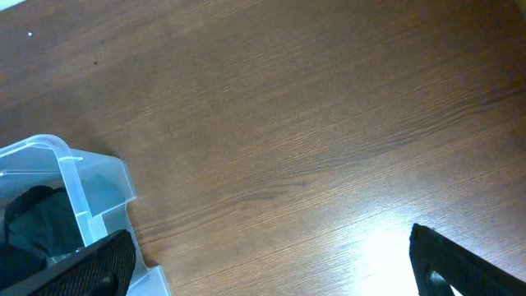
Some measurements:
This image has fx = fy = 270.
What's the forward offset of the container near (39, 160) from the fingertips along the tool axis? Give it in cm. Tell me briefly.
About 20.2cm along the axis.
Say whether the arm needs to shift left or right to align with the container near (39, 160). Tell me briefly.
Left, that's it.
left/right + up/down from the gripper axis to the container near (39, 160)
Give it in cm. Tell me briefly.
It's 26.2cm left and 7.2cm down in the gripper's frame.
